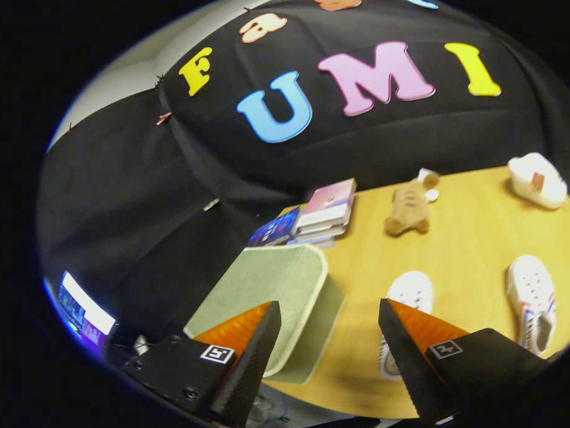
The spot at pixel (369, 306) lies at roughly 13.1 inches from the camera.
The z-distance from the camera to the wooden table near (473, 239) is 11.7 inches.
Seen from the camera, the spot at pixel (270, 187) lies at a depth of 42.8 inches.
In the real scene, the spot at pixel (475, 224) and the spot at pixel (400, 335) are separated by 18.3 inches, point to point.
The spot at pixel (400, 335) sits 3.0 inches from the camera.
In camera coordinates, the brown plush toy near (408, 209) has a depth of 17.3 inches.
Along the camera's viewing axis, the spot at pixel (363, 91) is 22.2 inches out.
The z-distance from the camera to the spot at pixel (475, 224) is 12.7 inches.
